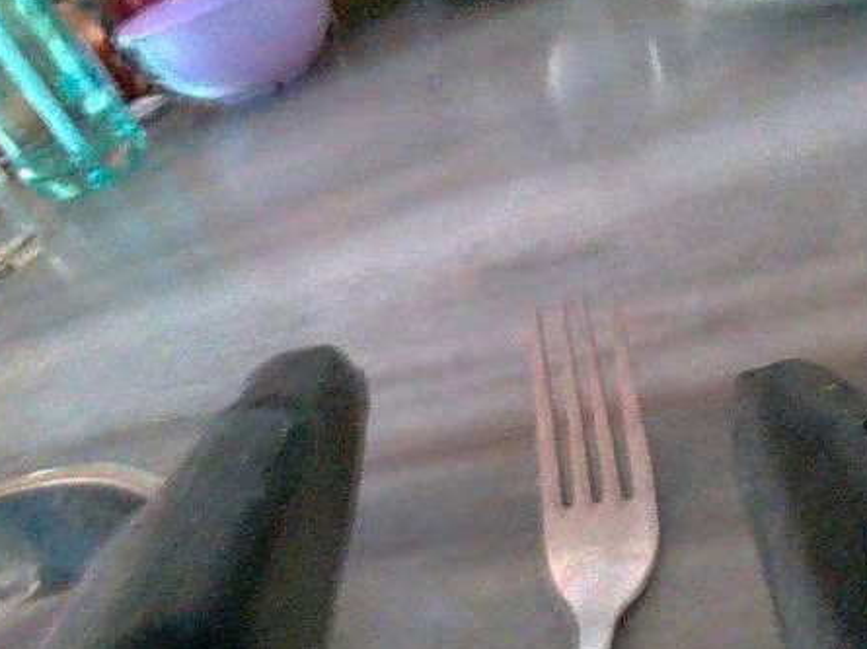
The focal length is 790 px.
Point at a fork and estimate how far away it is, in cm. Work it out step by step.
Location: (603, 529)
Edge pixels: (548, 569), (652, 561)
Apparent span = sqrt((652 - 548)**2 + (569 - 561)**2) = 104 px
True span ~ 2.0 cm
Depth = focal length * true span / apparent span = 790 * 2.0 / 104 = 15.2 cm
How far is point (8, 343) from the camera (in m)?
0.338
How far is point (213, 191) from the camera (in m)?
0.396
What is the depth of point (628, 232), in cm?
22.7
